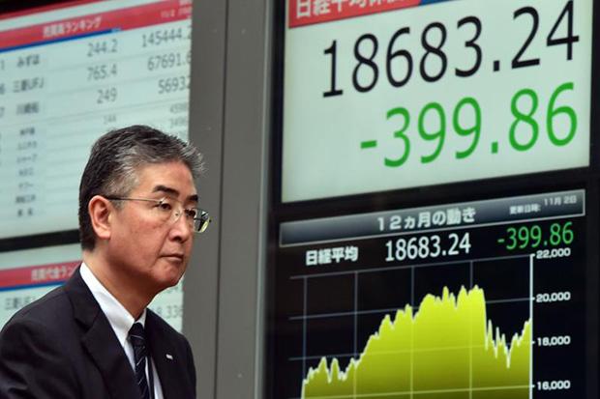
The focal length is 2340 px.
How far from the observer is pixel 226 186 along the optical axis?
876cm

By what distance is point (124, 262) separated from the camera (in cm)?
550

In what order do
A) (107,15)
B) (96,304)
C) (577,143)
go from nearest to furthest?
(96,304) → (577,143) → (107,15)

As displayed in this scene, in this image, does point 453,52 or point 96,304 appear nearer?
point 96,304

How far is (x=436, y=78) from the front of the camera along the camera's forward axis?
320 inches

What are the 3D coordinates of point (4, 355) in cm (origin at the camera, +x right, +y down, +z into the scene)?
(-66, 35, 521)

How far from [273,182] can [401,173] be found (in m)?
0.62

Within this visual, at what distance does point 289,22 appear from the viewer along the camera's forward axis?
8.72 m

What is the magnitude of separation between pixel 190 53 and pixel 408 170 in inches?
54.0

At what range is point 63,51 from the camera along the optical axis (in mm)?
9688

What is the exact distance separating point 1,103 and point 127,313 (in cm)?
453

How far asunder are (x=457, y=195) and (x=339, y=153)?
0.60 metres

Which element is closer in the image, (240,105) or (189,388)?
(189,388)

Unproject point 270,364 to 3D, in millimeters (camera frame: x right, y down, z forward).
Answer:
(-106, 594, 8402)

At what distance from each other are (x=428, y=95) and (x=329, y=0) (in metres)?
0.68

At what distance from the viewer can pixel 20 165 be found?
975cm

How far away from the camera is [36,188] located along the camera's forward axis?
9.67 m

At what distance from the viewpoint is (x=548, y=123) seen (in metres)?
7.73

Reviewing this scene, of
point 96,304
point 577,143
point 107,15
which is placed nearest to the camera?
point 96,304

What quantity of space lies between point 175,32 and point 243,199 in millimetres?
919

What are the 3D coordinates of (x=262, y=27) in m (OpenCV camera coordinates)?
(-0.14, -0.65, 8.79)

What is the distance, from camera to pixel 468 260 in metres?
7.86
